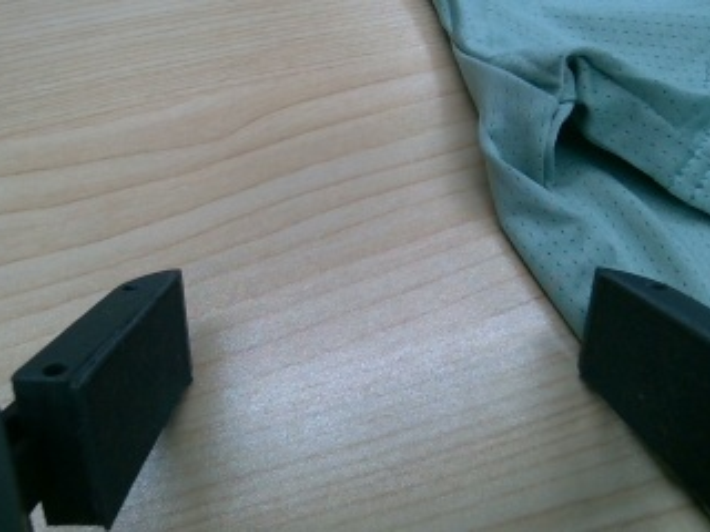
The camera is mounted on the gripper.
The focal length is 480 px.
camera-to-point at (116, 43) distance: 15 cm
the point at (180, 260) or the point at (447, 120) in front: the point at (180, 260)
the point at (369, 360) depth: 10 cm
the point at (369, 360)–the point at (309, 125) distance: 7 cm
the point at (316, 269) depth: 11 cm
more remote of the point at (274, 284) and the point at (309, 125): the point at (309, 125)
